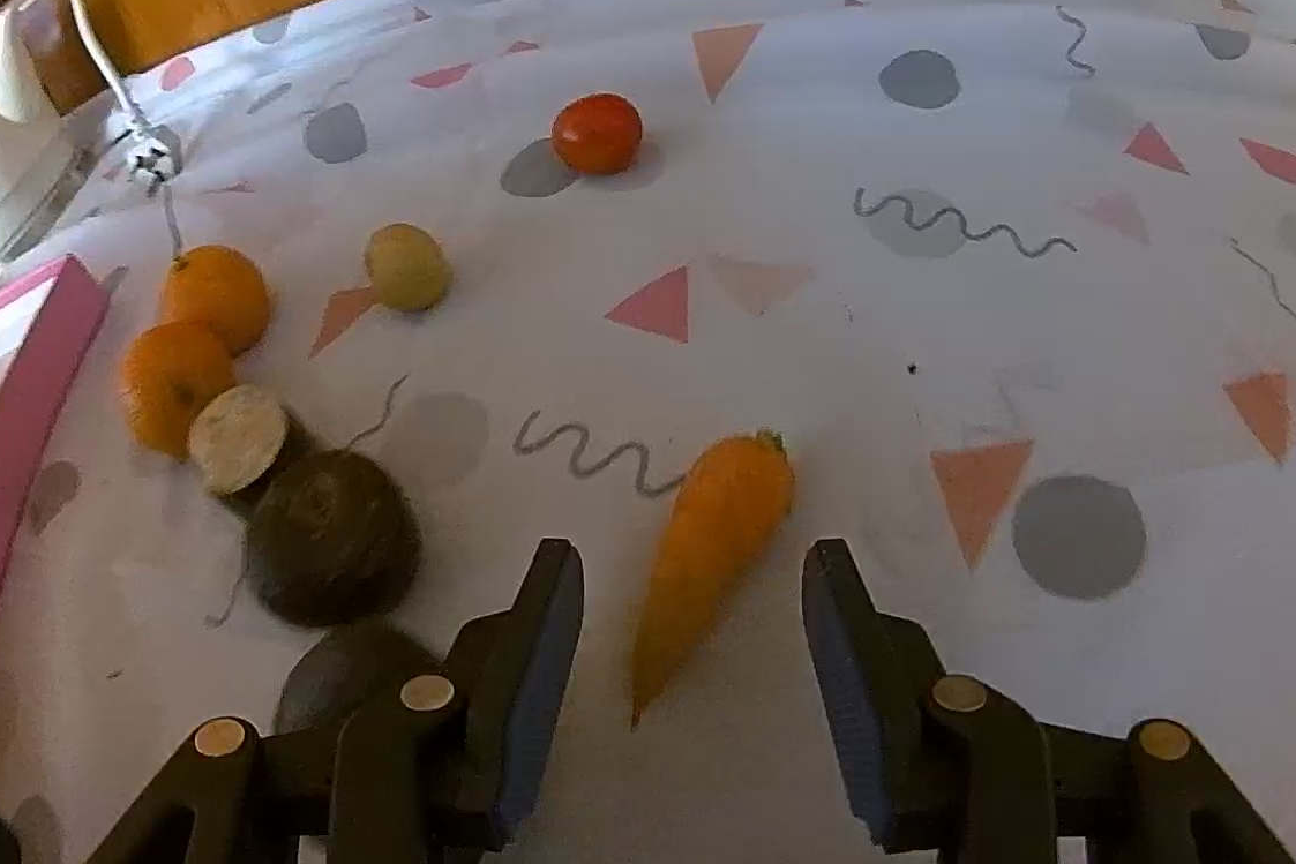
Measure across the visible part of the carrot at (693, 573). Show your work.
Real size ≈ 1.6 cm
Endpoints: (658, 549), (728, 596)
Apparent size = sqrt((728 - 658)^2 + (596 - 549)^2) = 84 px
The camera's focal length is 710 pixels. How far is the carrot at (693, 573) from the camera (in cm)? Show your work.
Distance = focal length * real size / apparent size = 710 * 1.6 / 84 = 13.5 cm
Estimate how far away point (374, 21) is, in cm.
35.1
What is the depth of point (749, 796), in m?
0.109
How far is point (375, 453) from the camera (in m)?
0.171
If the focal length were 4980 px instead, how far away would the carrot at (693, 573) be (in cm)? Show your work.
Distance = focal length * real size / apparent size = 4980 * 1.6 / 84 = 94.9 cm
